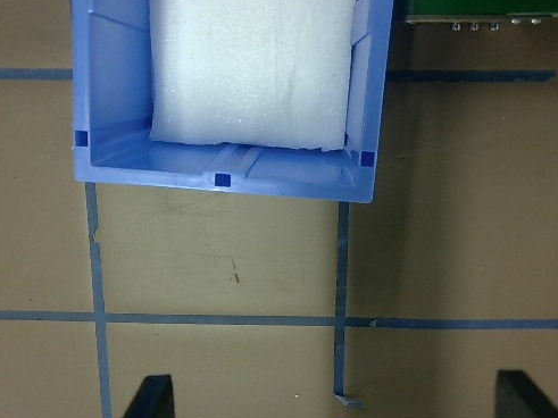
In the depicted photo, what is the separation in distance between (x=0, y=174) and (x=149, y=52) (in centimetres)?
19.2

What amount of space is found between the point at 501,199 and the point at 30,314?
0.47 metres

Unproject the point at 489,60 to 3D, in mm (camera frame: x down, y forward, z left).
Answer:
(-130, 456, -184)

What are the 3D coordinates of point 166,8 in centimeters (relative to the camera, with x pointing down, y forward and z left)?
(-16.3, 42.7, 9.1)

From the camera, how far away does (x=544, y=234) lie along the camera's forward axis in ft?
1.61

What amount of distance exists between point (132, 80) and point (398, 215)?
0.26m

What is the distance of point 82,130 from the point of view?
1.165 feet

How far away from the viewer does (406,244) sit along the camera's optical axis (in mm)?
501

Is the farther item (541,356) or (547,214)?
(541,356)

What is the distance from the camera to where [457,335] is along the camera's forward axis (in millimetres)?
521

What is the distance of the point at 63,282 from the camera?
1.725 feet

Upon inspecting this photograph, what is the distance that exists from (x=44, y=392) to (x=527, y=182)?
0.53 metres

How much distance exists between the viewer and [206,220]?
50.4cm

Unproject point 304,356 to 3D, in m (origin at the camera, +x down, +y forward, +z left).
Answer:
(0.148, 0.533, -0.025)

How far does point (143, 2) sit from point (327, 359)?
371 mm

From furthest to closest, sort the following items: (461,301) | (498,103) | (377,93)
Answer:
(461,301), (498,103), (377,93)

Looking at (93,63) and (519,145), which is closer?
(93,63)

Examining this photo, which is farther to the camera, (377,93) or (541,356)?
(541,356)

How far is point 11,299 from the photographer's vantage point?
53.3cm

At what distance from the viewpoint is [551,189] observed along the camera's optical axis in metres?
0.48

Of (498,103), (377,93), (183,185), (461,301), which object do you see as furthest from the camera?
(461,301)

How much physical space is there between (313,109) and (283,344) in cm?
23.8

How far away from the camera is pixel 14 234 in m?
0.52
